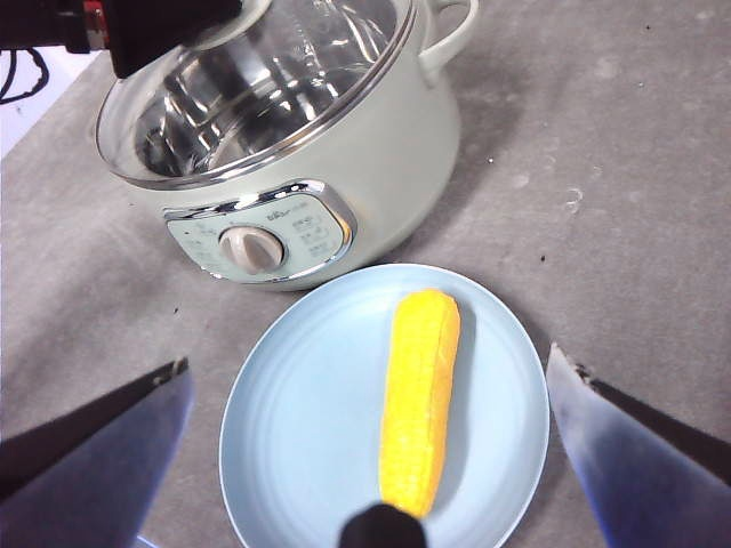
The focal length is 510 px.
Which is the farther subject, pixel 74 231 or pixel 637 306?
pixel 74 231

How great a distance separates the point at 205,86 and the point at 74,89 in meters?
0.480

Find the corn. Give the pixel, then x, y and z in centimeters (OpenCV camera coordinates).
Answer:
[420, 401], at (2.5, 7.0, 27.8)

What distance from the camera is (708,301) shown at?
0.292 metres

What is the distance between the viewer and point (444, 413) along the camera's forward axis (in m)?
0.285

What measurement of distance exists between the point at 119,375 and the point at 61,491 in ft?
1.240

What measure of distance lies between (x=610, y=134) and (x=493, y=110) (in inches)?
3.92

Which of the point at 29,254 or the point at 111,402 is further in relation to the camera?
the point at 29,254

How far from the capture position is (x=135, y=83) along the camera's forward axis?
1.318 feet

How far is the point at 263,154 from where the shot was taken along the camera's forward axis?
0.285m

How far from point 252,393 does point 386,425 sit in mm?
111

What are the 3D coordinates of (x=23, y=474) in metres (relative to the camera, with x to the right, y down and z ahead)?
(-0.051, 0.030, 0.075)

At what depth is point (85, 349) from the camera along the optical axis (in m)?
0.453

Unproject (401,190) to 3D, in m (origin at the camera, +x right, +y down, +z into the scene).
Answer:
(0.017, -0.054, 0.338)

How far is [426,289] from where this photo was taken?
1.057 feet

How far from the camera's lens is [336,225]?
0.318 m

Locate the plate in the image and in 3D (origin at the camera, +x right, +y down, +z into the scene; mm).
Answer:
(286, 421), at (-58, 98, 338)

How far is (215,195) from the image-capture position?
300 millimetres

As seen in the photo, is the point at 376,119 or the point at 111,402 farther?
the point at 376,119
